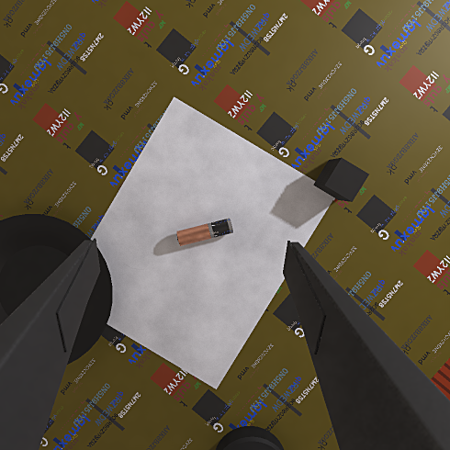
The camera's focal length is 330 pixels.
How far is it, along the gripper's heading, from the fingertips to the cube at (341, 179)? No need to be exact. Something like 23 cm.
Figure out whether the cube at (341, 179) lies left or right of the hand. Right.
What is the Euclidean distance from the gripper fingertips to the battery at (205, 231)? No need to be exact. 26 cm in a straight line.
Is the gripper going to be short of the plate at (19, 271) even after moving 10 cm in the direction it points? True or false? True
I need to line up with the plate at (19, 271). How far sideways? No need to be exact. That's 21 cm to the left.
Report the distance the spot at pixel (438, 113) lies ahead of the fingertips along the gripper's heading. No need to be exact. 29 cm forward.
